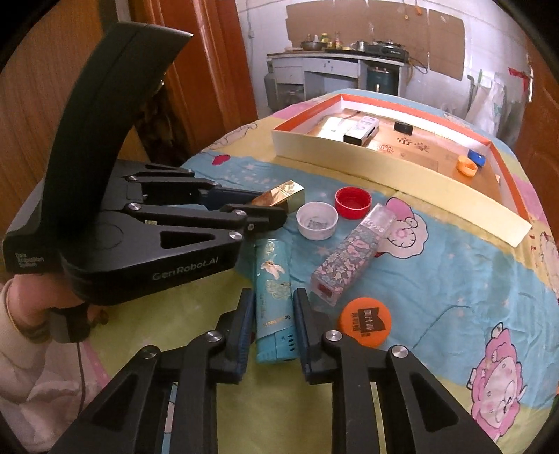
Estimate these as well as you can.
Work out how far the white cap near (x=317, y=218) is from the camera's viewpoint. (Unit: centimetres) 15.7 centimetres from the camera.
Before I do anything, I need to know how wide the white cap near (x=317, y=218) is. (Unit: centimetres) 2.9 centimetres, roughly.
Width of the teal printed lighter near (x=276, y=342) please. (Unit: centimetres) About 1.9 centimetres across.
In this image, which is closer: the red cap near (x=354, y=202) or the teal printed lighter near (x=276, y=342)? The teal printed lighter is nearer.
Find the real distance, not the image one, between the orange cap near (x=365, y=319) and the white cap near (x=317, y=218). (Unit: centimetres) About 8.2 centimetres.
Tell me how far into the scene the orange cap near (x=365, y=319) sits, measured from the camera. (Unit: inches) That's 3.9 inches.
